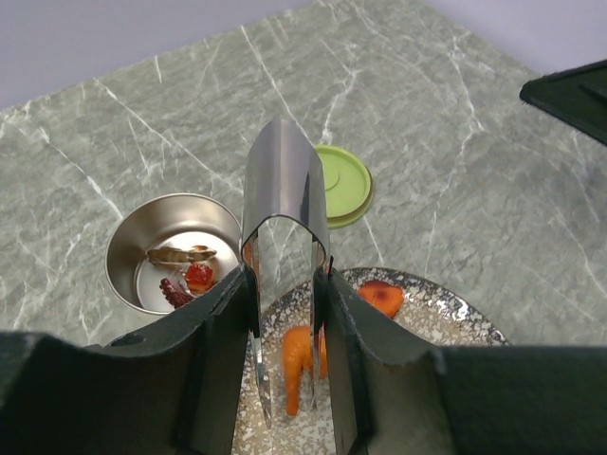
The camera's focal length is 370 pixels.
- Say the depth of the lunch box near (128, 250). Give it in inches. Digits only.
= 13.1
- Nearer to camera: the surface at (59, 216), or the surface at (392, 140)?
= surface at (59, 216)
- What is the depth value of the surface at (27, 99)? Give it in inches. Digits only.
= 18.9
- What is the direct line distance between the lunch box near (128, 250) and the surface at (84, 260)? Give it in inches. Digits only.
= 2.8
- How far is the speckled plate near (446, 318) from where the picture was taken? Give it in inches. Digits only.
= 13.7
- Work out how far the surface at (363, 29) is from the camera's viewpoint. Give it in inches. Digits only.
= 24.2
